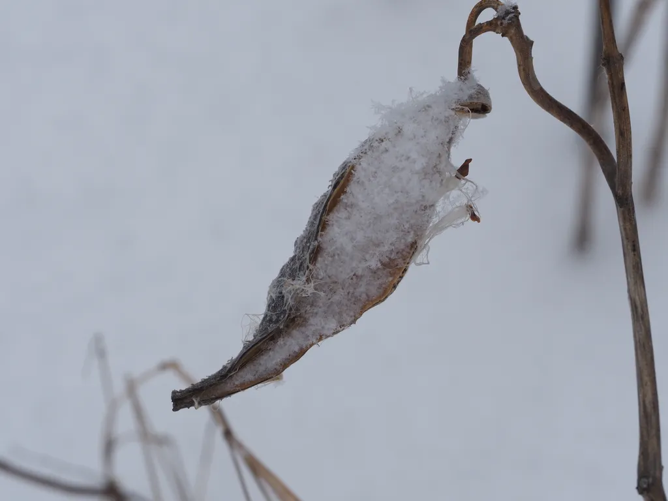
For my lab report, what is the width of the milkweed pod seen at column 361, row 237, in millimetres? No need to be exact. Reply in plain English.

In reality, the milkweed pod seen at column 361, row 237 is 24 millimeters wide.

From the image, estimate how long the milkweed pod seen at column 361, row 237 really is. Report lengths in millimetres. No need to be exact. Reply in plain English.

Tip to tip, the milkweed pod seen at column 361, row 237 measures about 96 millimeters.

